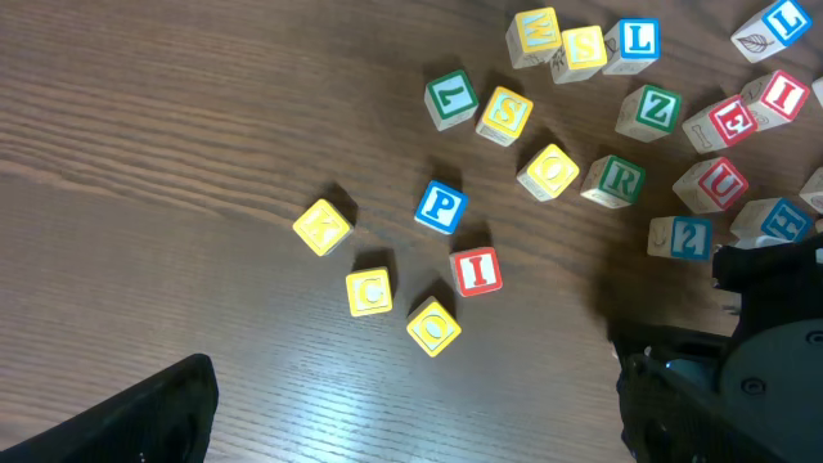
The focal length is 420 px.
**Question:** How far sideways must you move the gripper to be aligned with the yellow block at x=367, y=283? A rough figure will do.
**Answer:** It's 3 centimeters to the left.

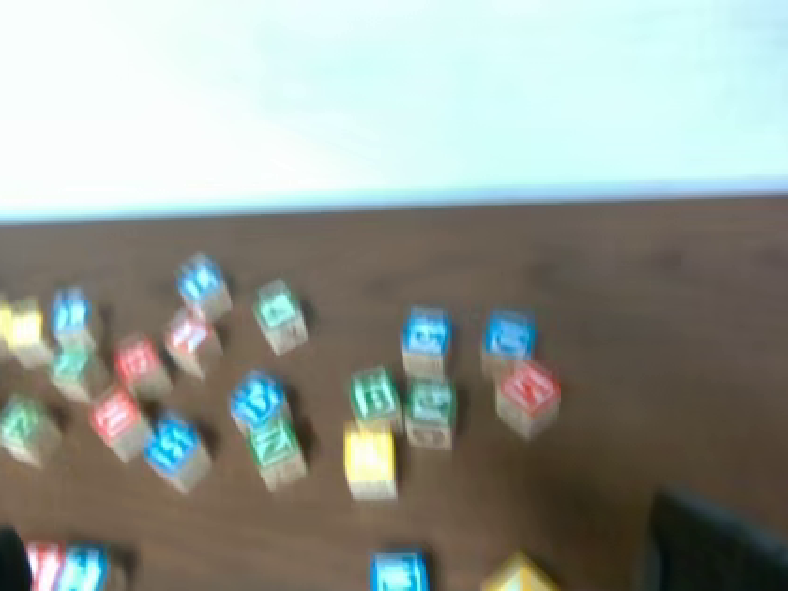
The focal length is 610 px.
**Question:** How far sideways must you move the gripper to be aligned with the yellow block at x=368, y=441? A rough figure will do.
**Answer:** It's 3 centimeters to the right.

